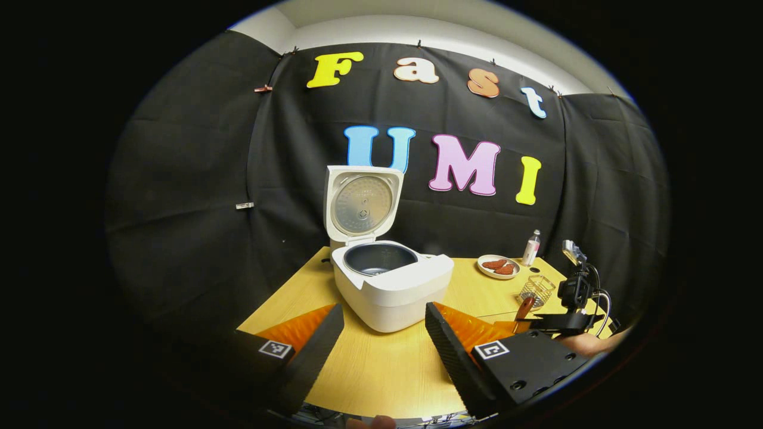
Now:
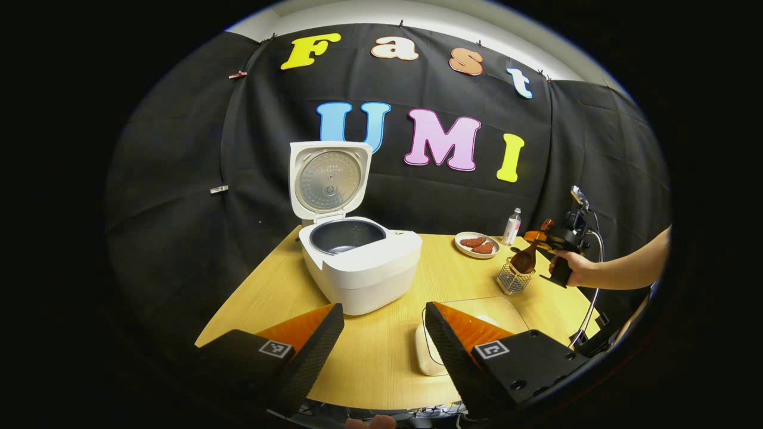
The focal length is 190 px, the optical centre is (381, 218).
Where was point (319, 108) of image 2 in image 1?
[347, 131]
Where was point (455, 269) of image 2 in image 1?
[478, 289]
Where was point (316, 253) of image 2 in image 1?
[352, 274]
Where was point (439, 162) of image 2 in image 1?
[461, 187]
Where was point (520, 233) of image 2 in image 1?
[539, 254]
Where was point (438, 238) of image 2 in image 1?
[461, 261]
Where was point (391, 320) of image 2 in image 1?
[421, 337]
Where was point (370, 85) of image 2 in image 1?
[395, 109]
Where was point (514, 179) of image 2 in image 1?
[532, 201]
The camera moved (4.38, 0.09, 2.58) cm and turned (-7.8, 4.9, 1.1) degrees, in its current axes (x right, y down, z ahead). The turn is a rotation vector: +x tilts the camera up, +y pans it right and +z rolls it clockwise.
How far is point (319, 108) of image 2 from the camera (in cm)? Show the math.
In image 1: (347, 131)
Lens distortion: too large to triangulate
Depth by eye ≈ 68.3 cm
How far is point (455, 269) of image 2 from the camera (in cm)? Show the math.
In image 1: (478, 289)
Lens distortion: too large to triangulate
Depth by eye ≈ 60.3 cm
